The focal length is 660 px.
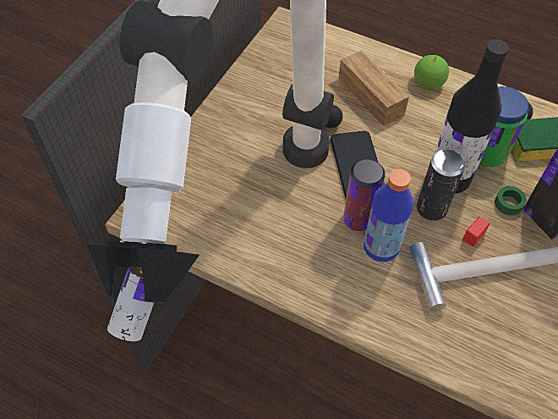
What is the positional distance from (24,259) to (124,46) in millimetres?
1444

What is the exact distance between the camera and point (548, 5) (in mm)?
2554

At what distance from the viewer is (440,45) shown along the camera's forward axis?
2424 mm

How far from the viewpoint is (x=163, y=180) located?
0.601 m

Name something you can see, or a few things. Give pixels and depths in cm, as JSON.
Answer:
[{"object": "block", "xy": [476, 231], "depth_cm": 106.0}, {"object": "bottle", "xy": [475, 113], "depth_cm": 97.8}, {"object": "sponge", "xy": [540, 138], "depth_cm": 116.5}, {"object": "battery", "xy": [130, 308], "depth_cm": 59.8}]

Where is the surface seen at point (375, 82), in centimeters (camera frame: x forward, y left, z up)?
(121.5, -18.0, 23.5)

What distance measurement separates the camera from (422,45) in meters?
2.423

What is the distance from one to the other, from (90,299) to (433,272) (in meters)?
1.131

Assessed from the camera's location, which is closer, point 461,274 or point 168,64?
point 168,64

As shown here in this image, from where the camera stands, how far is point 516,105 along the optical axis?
1.080m

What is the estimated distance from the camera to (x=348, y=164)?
1163 millimetres

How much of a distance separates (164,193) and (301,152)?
557 mm

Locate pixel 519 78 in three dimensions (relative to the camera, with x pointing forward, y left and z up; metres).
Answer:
(2.332, -0.859, 0.468)

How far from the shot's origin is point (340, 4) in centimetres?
254.7

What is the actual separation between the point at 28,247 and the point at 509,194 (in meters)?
1.395

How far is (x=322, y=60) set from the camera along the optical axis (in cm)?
96.7
